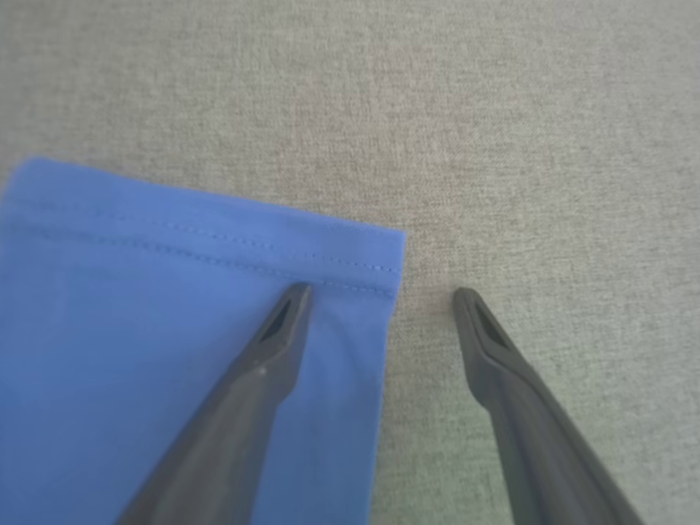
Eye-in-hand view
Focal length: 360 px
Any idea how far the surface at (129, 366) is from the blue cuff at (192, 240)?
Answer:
About 3.7 centimetres.
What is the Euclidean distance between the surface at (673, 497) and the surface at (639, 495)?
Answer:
About 1.4 centimetres.
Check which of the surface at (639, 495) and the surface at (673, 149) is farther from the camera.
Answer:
The surface at (673, 149).
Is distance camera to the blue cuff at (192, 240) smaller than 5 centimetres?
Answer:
No.
